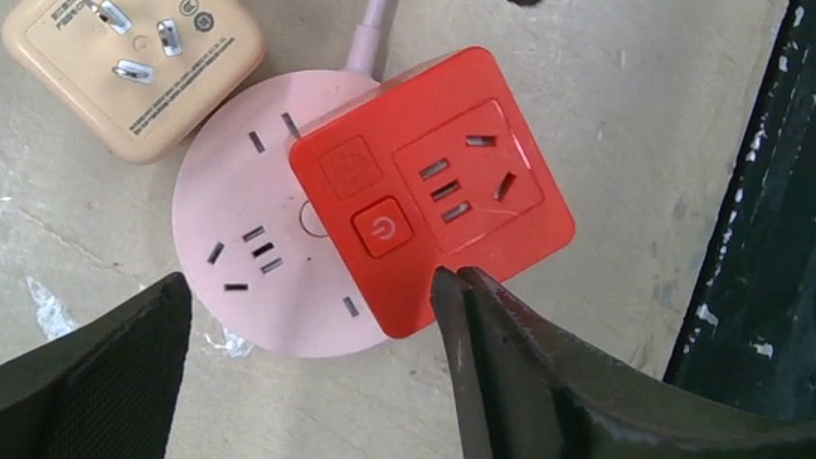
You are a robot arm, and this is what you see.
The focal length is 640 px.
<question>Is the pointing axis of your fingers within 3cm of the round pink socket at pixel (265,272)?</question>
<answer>Nope.</answer>
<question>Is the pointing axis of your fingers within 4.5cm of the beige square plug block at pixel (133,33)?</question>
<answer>Nope.</answer>
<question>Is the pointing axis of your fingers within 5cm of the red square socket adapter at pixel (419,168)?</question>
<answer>Yep.</answer>
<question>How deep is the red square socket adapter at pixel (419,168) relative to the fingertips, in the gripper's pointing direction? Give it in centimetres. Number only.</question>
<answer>3.0</answer>
